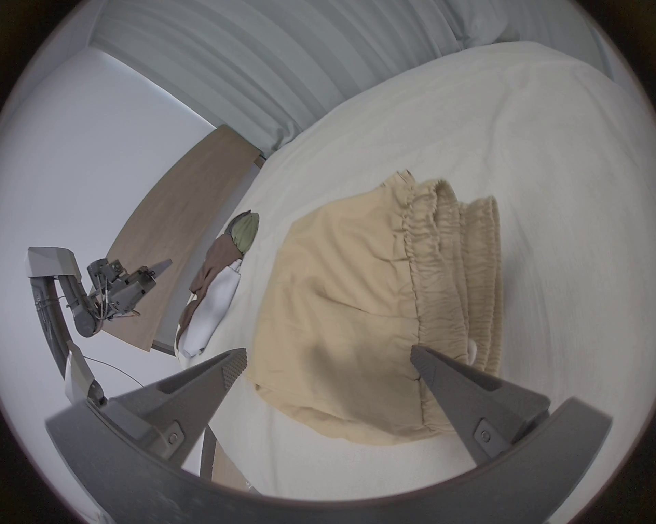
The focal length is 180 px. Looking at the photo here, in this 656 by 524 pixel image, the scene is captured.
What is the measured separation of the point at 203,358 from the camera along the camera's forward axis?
34.9 centimetres

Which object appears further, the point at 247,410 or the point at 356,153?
the point at 356,153

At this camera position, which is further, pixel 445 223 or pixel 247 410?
pixel 247 410

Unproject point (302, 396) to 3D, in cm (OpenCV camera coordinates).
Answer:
(-2.0, 10.7, 12.1)

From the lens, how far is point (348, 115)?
57.2 cm

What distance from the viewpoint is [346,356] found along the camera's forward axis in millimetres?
123

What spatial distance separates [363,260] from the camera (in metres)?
0.161

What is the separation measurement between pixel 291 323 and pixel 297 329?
10mm

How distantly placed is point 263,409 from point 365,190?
328 mm

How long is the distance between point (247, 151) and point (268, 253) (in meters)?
1.229

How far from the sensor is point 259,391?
16.6cm

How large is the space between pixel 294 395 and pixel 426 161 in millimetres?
297

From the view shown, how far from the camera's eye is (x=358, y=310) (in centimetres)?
13.9

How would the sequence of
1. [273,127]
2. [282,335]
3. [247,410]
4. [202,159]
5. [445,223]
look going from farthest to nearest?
[273,127], [202,159], [247,410], [282,335], [445,223]

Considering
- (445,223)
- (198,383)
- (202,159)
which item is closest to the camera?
(198,383)

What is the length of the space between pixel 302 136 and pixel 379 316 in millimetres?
1091

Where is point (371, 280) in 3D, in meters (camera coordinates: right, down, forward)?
(0.037, 0.015, 0.146)

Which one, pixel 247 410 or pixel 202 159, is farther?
pixel 202 159

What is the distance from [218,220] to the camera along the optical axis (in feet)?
3.124

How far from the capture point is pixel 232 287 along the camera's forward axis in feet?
1.326

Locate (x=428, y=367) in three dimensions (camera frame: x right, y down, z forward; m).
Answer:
(0.050, 0.052, 0.073)

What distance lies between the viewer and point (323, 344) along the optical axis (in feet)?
0.448

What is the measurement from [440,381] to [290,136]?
4.734 feet
